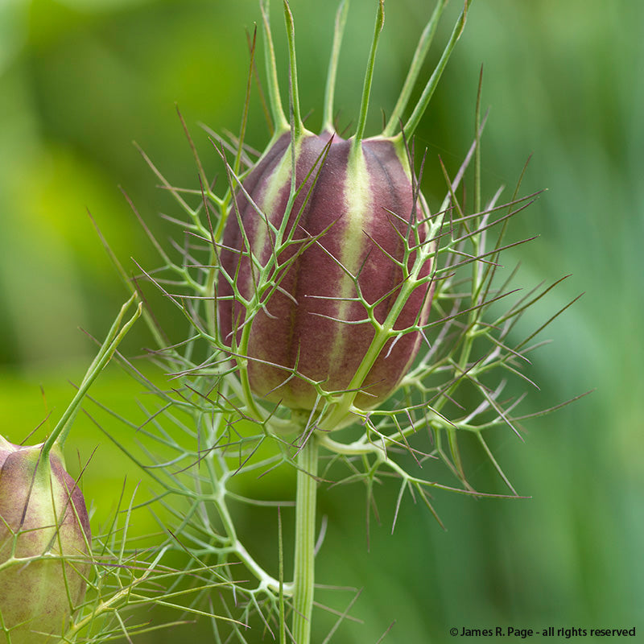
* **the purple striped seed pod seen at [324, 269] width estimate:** 2 centimetres
